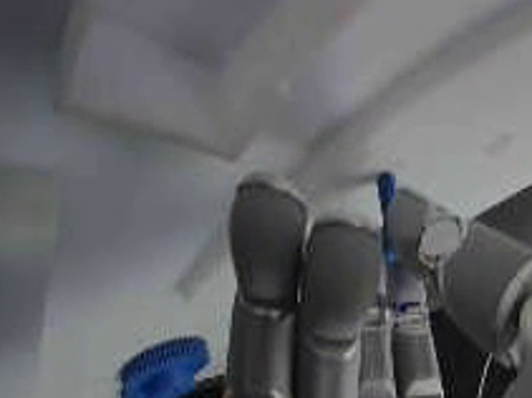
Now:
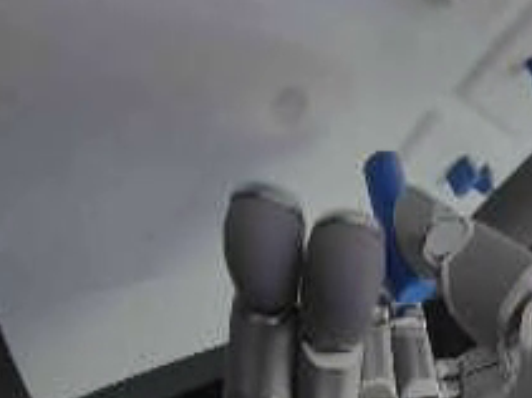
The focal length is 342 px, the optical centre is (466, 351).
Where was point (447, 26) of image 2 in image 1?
[207, 126]
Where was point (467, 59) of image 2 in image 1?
[271, 165]
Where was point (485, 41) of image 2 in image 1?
[299, 140]
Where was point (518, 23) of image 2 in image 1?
[362, 114]
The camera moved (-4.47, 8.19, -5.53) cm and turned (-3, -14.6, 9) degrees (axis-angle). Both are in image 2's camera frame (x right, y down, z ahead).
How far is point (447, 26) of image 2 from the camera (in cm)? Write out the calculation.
Match in image 1: (207, 126)
Lens distortion: too large to triangulate
Depth: about 13.2 cm
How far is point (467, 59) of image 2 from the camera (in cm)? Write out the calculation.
Match in image 1: (271, 165)
Lens distortion: too large to triangulate
Depth: about 15.8 cm
